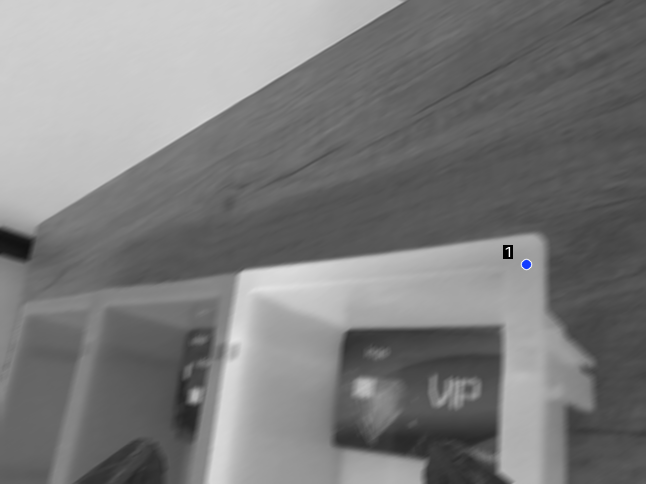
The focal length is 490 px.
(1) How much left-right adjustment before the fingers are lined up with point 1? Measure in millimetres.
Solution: 64 mm right
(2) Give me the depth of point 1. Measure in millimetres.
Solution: 133 mm
